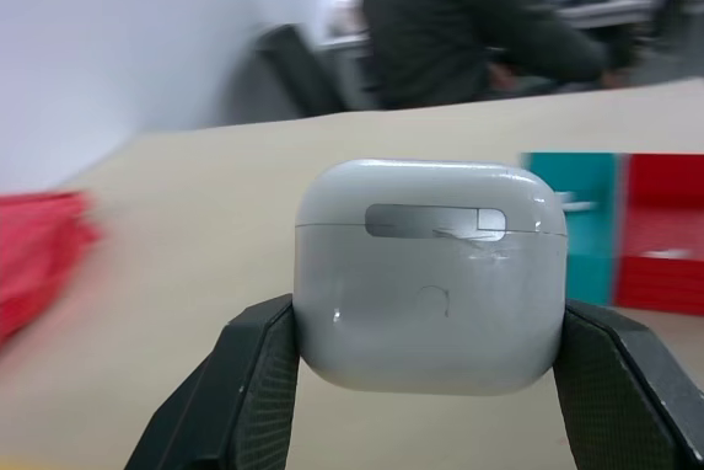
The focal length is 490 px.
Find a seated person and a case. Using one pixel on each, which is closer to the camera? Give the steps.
Seated person: pixel (479, 33), depth ≈ 91.7 cm
Case: pixel (430, 271), depth ≈ 8.8 cm
Compare the depths: 8.8 < 91.7
Closer: case
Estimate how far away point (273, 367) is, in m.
0.079
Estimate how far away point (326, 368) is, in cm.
9.2
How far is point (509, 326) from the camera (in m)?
0.088
